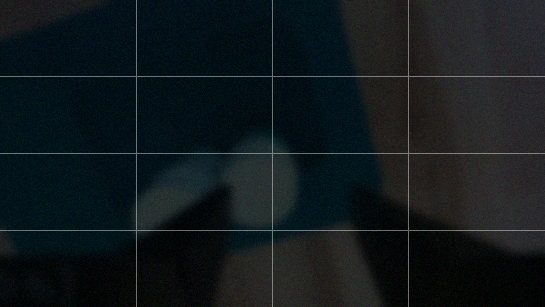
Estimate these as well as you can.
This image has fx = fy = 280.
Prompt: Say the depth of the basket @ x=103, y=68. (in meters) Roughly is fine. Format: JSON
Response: {"estimate_m": 0.19}

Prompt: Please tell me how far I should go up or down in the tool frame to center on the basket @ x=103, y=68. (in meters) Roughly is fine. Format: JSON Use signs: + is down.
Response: {"down_m": -0.04}

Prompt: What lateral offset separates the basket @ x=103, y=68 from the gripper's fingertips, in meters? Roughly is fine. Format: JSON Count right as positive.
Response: {"right_m": -0.12}

